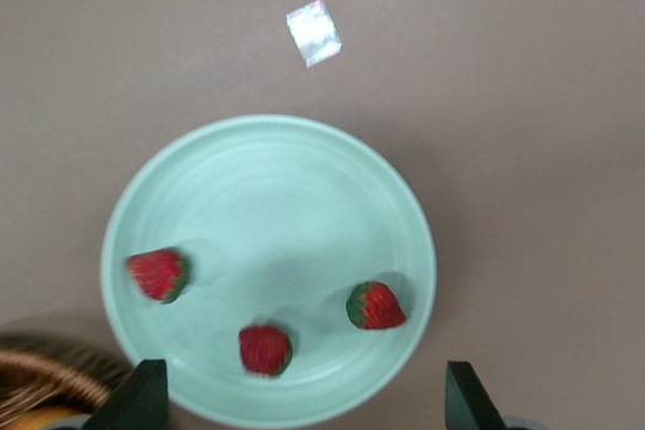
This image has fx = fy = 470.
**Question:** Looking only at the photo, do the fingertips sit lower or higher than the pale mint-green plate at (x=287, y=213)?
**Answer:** lower

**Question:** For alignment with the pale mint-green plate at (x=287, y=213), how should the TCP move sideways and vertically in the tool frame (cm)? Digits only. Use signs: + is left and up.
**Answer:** [2.2, 3.8]

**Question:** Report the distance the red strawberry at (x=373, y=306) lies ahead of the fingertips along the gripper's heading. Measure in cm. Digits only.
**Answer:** 12.2

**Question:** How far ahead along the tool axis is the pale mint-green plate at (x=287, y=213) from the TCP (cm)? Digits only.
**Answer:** 14.0

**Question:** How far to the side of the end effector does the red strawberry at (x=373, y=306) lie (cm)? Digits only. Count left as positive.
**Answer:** -3.2

